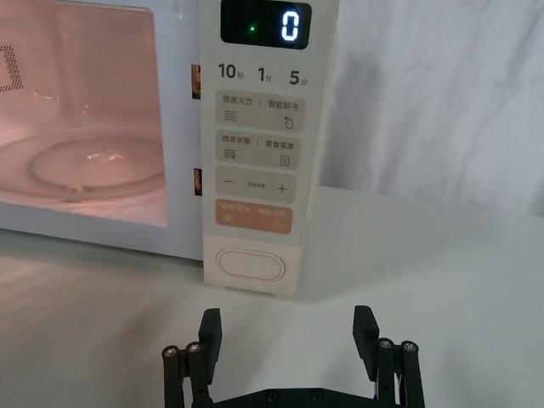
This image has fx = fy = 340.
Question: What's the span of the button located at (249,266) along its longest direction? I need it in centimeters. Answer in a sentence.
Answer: Physically, the button located at (249,266) is about 5.8 centimeters in length.

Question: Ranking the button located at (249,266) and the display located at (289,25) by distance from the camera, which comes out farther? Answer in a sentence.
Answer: In this photo, of the button located at (249,266) and the display located at (289,25), the more distant one is the button.

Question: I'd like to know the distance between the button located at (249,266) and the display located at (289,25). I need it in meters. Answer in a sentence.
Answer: In the real scene, the button located at (249,266) and the display located at (289,25) are separated by 0.179 meters, point to point.

